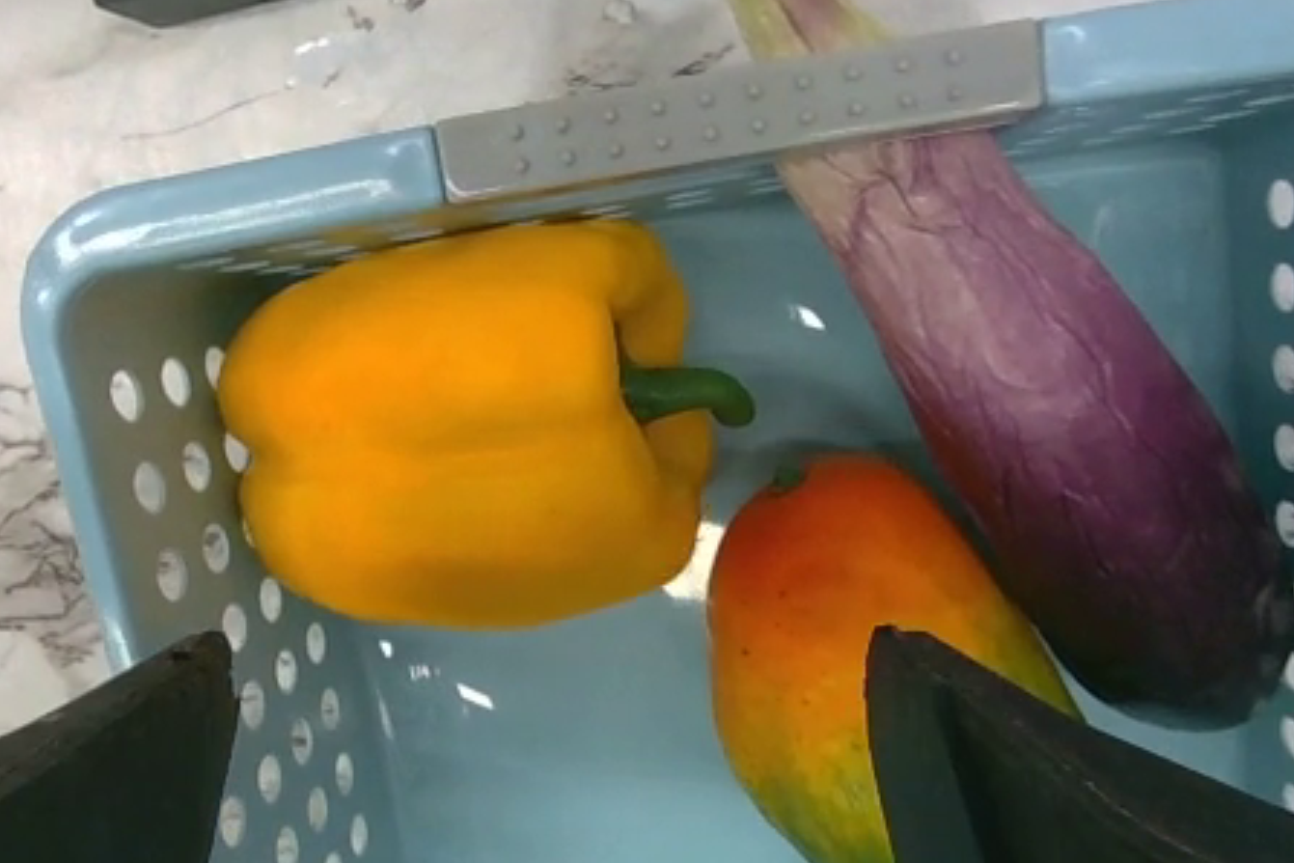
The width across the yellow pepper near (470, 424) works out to 8.8 cm.
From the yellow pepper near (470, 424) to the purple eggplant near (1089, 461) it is 9.7 cm.
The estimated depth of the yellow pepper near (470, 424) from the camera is 17.7 cm.
